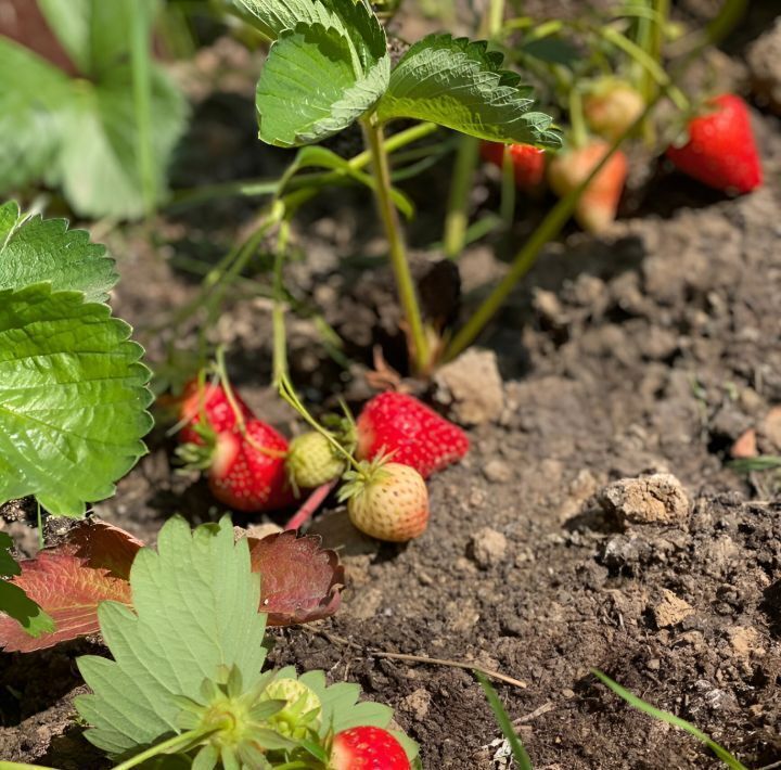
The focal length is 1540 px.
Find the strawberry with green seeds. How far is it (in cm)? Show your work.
Position in the image: (408, 434)
Edge pixels: (358, 416), (465, 452)
Apparent span = √((465 − 358)² + (452 − 416)²) = 113 px
Physical span ≈ 3.3 cm
Distance = focal length × physical span ÷ apparent span = 1540 × 3.3 ÷ 113 = 45.0 cm
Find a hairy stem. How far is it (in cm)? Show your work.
Position in the image: (397, 245)
Edge pixels: (369, 117), (423, 371)
Apparent span = √((423 − 369)² + (371 − 117)²) = 260 px
Physical span ≈ 7.8 cm
Distance = focal length × physical span ÷ apparent span = 1540 × 7.8 ÷ 260 = 46.2 cm
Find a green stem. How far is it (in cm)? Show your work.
Position in the image: (533, 248)
Edge pixels: (446, 359), (661, 92)
Apparent span = √((661 − 446)² + (359 − 92)²) = 343 px
Physical span ≈ 10.9 cm
Distance = focal length × physical span ÷ apparent span = 1540 × 10.9 ÷ 343 = 48.9 cm
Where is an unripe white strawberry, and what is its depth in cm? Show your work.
Position in the image: (387, 501)
Edge pixels: (345, 474), (426, 525)
Apparent span = √((426 − 345)² + (525 − 474)²) = 96 px
Physical span ≈ 2.7 cm
Distance = focal length × physical span ÷ apparent span = 1540 × 2.7 ÷ 96 = 43.3 cm
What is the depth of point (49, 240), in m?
0.40
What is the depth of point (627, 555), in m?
0.41
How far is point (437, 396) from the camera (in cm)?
47.5
